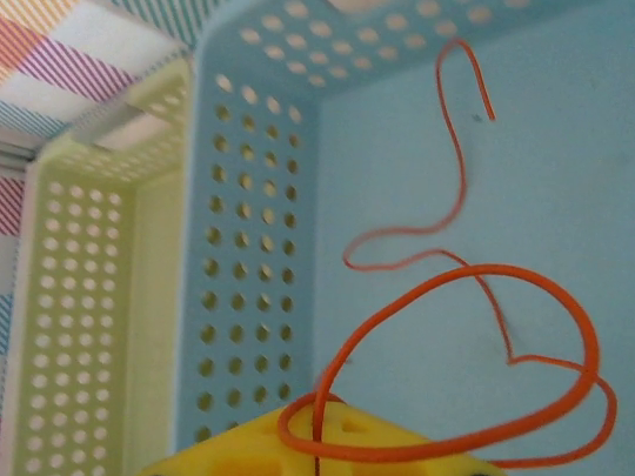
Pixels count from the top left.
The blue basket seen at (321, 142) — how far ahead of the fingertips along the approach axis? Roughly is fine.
The forward distance from the fingertips along the approach axis to the blue basket seen at (321, 142) is 195 millimetres.
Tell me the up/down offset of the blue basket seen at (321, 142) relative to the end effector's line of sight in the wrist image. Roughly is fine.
The up/down move of the end effector in its own frame that lines it up with the blue basket seen at (321, 142) is 13 millimetres up.
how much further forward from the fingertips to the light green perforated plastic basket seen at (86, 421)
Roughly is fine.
Projected onto the approach axis, the distance from the fingertips to the light green perforated plastic basket seen at (86, 421) comes to 196 millimetres.
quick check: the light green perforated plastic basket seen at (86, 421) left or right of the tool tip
For alignment with the light green perforated plastic basket seen at (86, 421), the direction of travel is left.
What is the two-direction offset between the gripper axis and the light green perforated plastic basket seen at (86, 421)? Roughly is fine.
The alignment correction needed for the light green perforated plastic basket seen at (86, 421) in the end effector's frame is 178 millimetres left and 205 millimetres down.
